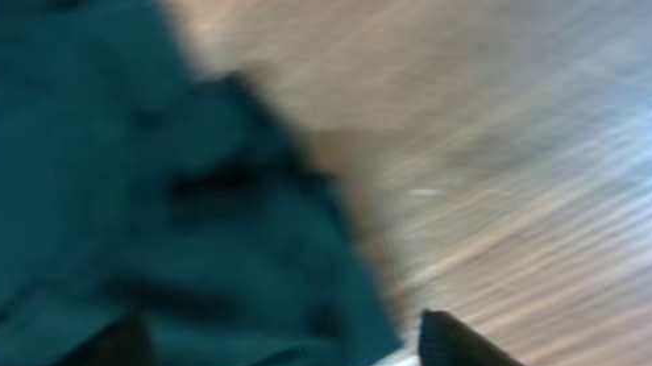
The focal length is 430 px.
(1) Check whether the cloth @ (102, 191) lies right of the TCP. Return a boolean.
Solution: False
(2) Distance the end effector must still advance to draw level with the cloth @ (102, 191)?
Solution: 9.0 cm in the pointing direction.
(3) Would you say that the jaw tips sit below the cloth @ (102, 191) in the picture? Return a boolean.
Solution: True.
